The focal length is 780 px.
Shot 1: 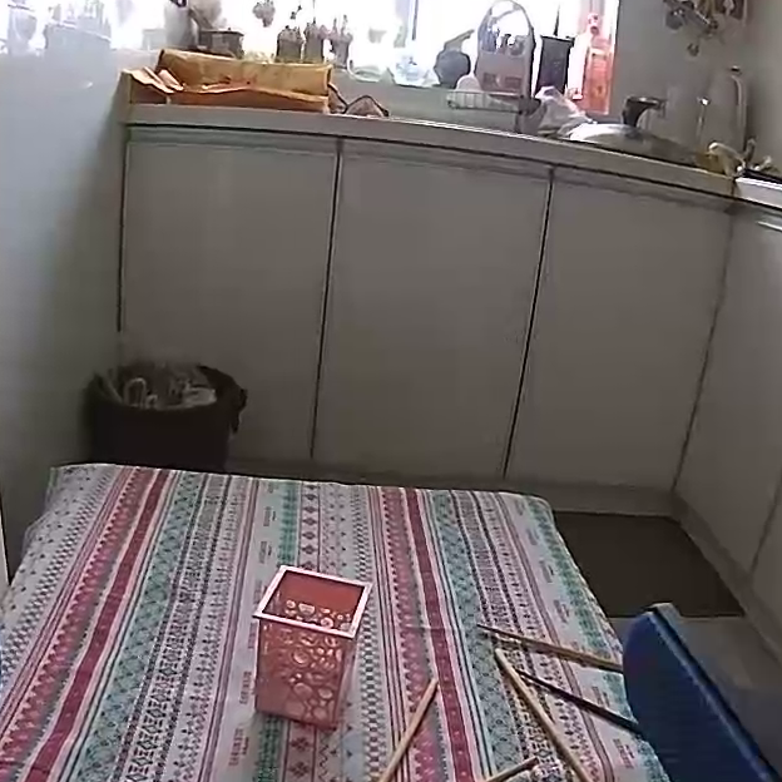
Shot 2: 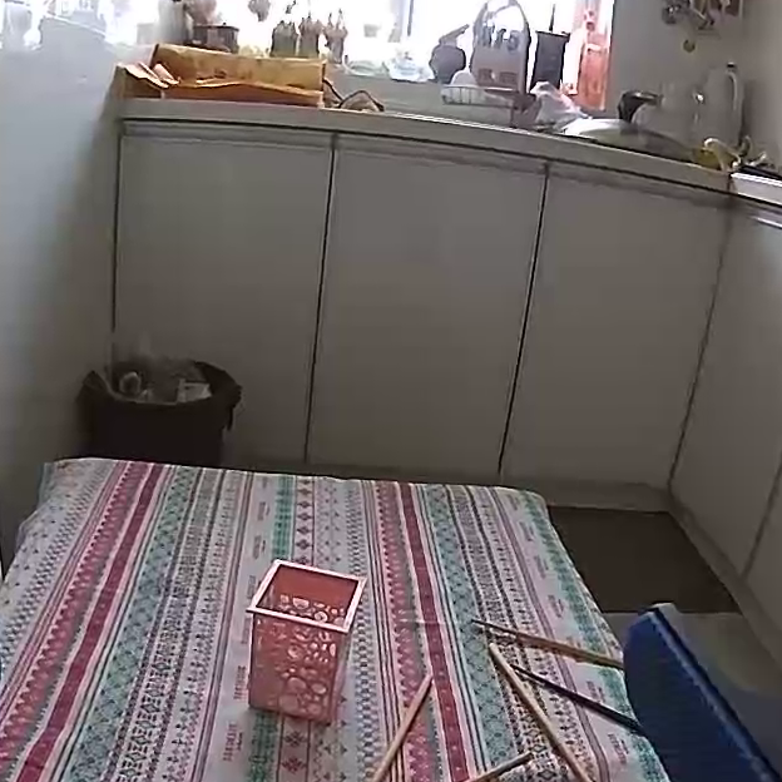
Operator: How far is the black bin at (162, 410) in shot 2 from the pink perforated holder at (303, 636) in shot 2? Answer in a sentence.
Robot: I'd say 76.0 cm.
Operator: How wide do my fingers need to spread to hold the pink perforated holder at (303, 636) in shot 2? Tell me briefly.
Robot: Probably around 7.6 cm.
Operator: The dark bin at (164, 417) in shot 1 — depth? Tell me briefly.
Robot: Close to 126.0 cm.
